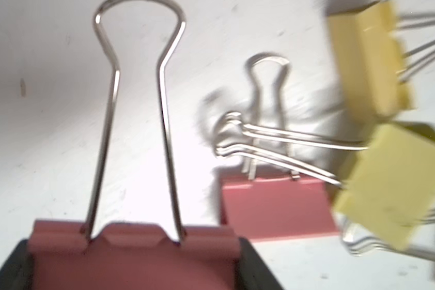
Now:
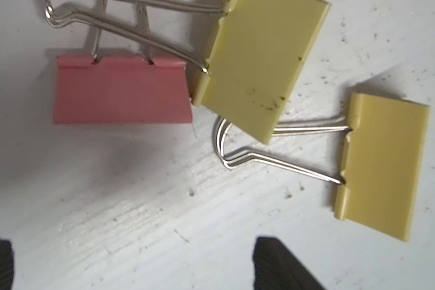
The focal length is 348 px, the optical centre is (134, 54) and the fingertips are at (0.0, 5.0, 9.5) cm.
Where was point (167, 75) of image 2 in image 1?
[310, 190]
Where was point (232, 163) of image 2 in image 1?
[358, 251]
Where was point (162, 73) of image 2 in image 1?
[306, 188]
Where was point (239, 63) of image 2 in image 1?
[376, 187]
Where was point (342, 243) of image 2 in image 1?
out of view
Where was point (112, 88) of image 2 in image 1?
[267, 202]
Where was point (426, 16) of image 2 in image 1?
out of view
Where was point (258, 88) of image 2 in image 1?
[393, 208]
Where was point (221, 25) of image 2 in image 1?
[361, 158]
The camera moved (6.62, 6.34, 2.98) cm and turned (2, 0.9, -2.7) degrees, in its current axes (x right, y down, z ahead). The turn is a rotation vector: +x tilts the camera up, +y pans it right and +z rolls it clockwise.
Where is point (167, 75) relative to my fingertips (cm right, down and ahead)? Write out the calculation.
Same point in image 1: (310, 190)
Lens distortion: small
Corrected for the turn = (310, 190) rotated by (-2, -0.9, 2.7) degrees = (299, 211)
Parallax in y = 211 - 75 = 136 px
Pixels from centre = 211 - 54 = 157 px
Depth = (focal length * move down - pixels from centre * move ahead) / parallax = (348 * 6.34 - 157 * 2.98) / 136 = (2206.32 - 467.86) / 136 = 1738.46 / 136 = 12.8 cm
Right of the camera = (x - centre x) * depth / focal length = (167 - 134) * 12.8 / 348 = 1.2 cm
Down from the camera = (y - centre y) * depth / focal length = (75 - 54) * 12.8 / 348 = 0.8 cm
Offset = (right, down, depth) - fingertips = (1.2, 0.8, 12.8) - (0.0, 5.0, 9.5) = (1.2, -4.2, 3.3) cm
Would the fingertips close on that exact spot? no
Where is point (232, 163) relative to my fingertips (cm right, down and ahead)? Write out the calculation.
Same point in image 1: (358, 251)
Lens distortion: small
Corrected for the turn = (358, 251) rotated by (-2, -0.9, 2.7) degrees = (345, 276)
Parallax in x = 345 - 232 = 113 px
Pixels from centre = 345 - 134 = 211 px
Depth = (focal length * move right - pixels from centre * move ahead) / parallax = (348 * 6.62 - 211 * 2.98) / 113 = (2303.76 - 628.78) / 113 = 1674.98 / 113 = 14.8 cm
Right of the camera: about 4.2 cm
Down from the camera: about 4.3 cm
Offset = (right, down, depth) - fingertips = (4.2, 4.3, 14.8) - (0.0, 5.0, 9.5) = (4.2, -0.7, 5.3) cm
Would the fingertips close on that exact spot? no
